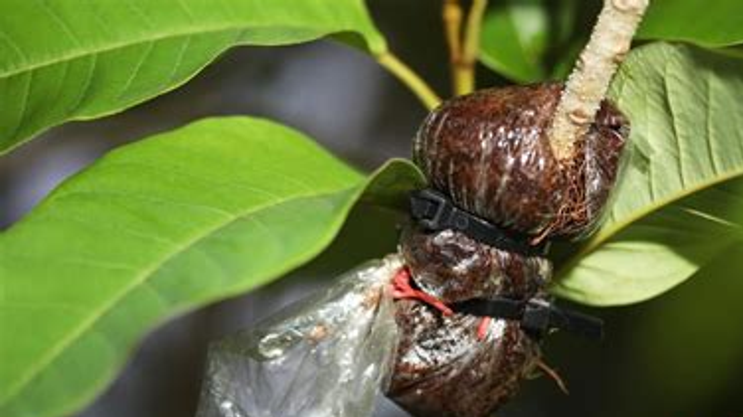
Operator: Is the separation between the spot at pixel (536, 190) and the camera under 1 m?
Robot: yes
Operator: Given 0.4 m, is the black cable tie at (534, 315) nearer the camera than that?
Robot: no
Operator: From where this photo was taken, how far away is the green leaf at (704, 155)?
Robot: 0.702 m
Operator: I need the actual distance from the brown rooting ball at (520, 161) to the clear plastic bag at (303, 378), not the on-screen one.
Robot: 0.117 m
Operator: how far between the black cable tie at (534, 315) and the green leaf at (704, 155)
Robot: 0.082 m
Operator: From the camera, how far is the clear plastic bag at (303, 378)?
Robot: 0.712 m
Operator: Is the brown rooting ball at (520, 161) nearer than 0.5 m to the camera or not?
Robot: no
